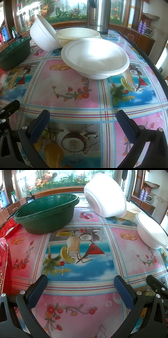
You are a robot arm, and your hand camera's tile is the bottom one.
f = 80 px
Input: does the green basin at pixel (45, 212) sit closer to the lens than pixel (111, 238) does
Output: Yep
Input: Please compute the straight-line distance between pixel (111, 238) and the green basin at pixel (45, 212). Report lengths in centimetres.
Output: Around 14.1 cm
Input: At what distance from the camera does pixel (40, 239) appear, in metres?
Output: Around 0.156 m
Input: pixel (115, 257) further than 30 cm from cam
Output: Nope
